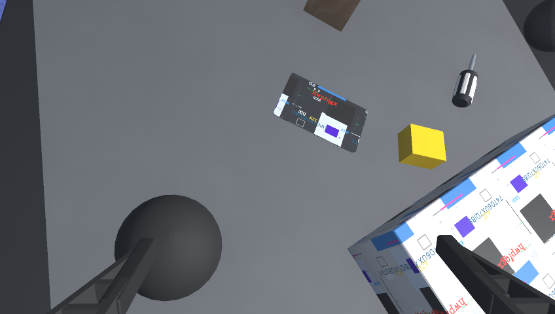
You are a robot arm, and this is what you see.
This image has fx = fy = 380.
### is the block @ (x=421, y=146) nearer to camera compared to the box @ (x=480, y=219)
Return a boolean.
False

### quick q: the ball @ (x=177, y=245) farther from cam than the screwdriver @ (x=465, y=86)? Return a boolean.
False

### does the card @ (x=321, y=112) exceed 300 millimeters in distance from the camera
Return a boolean.
True

### distance from the card @ (x=321, y=112) to the screwdriver @ (x=465, y=86)? Measure in mm. Tell me briefly.
Estimated: 170 millimeters.

### How far is the box @ (x=480, y=219) from the ball @ (x=177, y=245)? Measure in mm. Tell me briefly.
Approximately 216 millimeters.

### I'm wondering how far the spot at pixel (x=158, y=271) is from the block @ (x=421, y=146). Measure in mm. Tell me briefly.
257 millimeters

### Of the spot at pixel (x=396, y=207) and the spot at pixel (x=526, y=64), which has the smaller depth? Answer in a sentence.
The nearer one is the spot at pixel (x=396, y=207).

